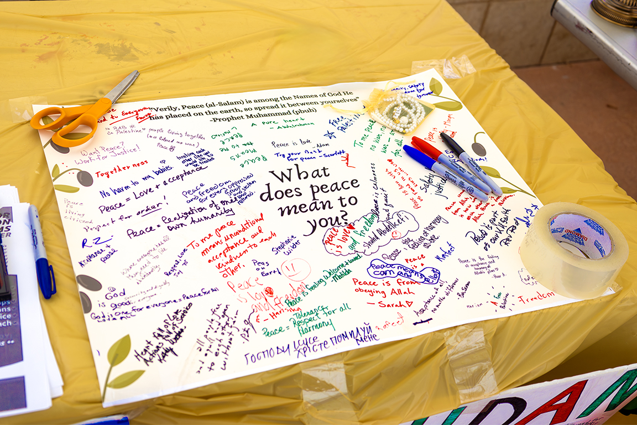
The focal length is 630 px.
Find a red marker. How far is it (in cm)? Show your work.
Position in the image: (449, 163)
Edges: (411, 138), (490, 191)
Apparent span = √((490 - 411)² + (191 - 138)²) = 95 px
Actual span ≈ 12.9 cm
Distance = focal length × actual span / apparent span = 630 × 12.9 / 95 = 85.5 cm
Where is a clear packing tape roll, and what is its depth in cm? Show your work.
Position in the image: (573, 250)
Edges: (527, 231), (620, 268)
Apparent span = √((620 - 527)² + (268 - 231)²) = 100 px
Actual span ≈ 11.7 cm
Distance = focal length × actual span / apparent span = 630 × 11.7 / 100 = 73.7 cm
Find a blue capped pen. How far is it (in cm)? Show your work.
Position in the image: (41, 256)
Edges: (31, 205), (50, 297)
Apparent span = √((50 - 31)² + (297 - 205)²) = 94 px
Actual span ≈ 10.3 cm
Distance = focal length × actual span / apparent span = 630 × 10.3 / 94 = 69.0 cm
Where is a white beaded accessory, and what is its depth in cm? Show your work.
Position in the image: (400, 113)
Edges: (369, 112), (430, 112)
Apparent span = 430 - 369 = 61 px
Actual span ≈ 8.9 cm
Distance = focal length × actual span / apparent span = 630 × 8.9 / 61 = 91.9 cm
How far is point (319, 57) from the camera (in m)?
1.032
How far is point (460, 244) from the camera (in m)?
0.774
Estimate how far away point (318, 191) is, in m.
0.811
